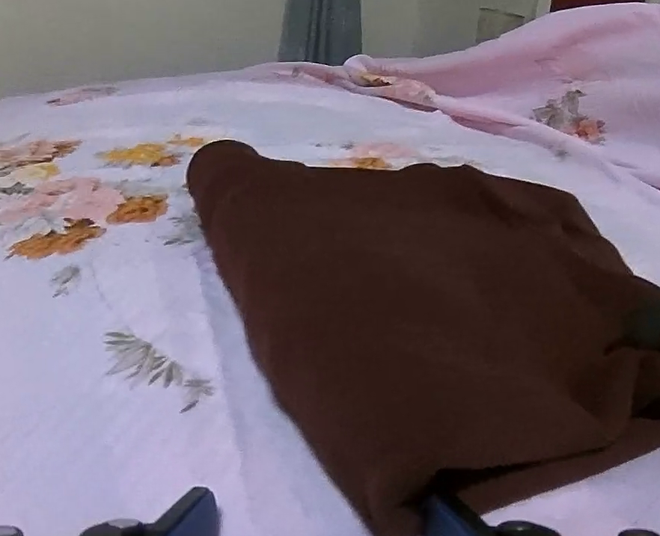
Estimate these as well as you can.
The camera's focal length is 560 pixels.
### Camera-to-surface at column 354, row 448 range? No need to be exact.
6 inches.

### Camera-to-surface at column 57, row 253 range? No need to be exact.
12 inches.

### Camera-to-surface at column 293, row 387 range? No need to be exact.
7 inches.

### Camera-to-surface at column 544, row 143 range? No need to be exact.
25 inches.

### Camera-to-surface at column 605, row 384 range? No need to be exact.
7 inches.

